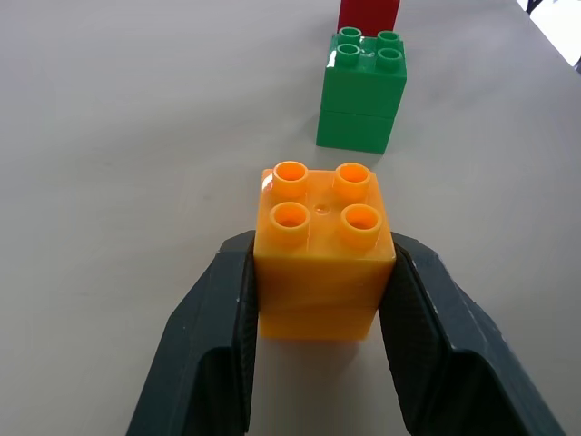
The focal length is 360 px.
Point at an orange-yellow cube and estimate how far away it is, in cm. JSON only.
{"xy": [322, 263], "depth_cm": 7.7}
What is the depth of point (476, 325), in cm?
6.2
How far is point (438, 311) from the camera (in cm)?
6.3
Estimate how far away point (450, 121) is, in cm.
17.2
